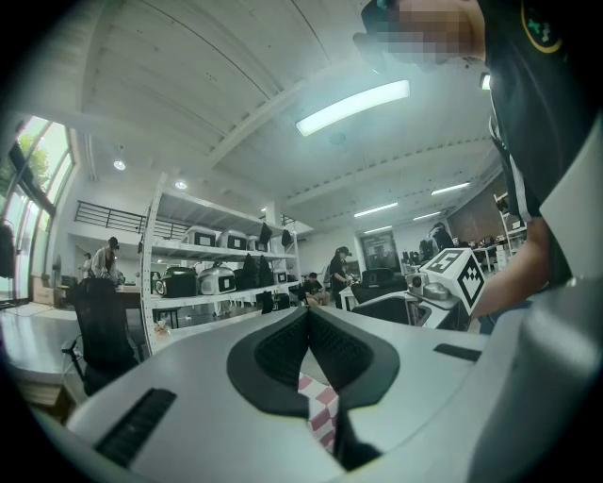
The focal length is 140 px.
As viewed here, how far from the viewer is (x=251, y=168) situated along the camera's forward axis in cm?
216.5

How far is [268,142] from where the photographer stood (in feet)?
5.714

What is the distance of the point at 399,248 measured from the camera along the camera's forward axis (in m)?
5.723

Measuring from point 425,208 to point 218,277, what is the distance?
6.960m

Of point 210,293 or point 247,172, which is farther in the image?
point 247,172

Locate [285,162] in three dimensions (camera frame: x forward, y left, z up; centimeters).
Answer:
(218.2, 30.6, 127.9)

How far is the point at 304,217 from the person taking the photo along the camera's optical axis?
13.996ft

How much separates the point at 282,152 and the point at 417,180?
3.361 metres

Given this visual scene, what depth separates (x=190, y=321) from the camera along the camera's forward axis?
7.909ft

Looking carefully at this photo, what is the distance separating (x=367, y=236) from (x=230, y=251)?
20.565ft

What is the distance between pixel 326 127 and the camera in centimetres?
160.5

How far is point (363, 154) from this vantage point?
2.121 meters

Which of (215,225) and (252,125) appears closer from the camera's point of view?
(252,125)

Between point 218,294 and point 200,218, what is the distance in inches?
34.85

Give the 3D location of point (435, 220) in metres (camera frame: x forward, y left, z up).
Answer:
(5.058, -6.008, 0.884)

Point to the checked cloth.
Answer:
(319, 414)

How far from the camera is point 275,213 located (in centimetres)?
290.0

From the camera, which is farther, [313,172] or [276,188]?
[276,188]
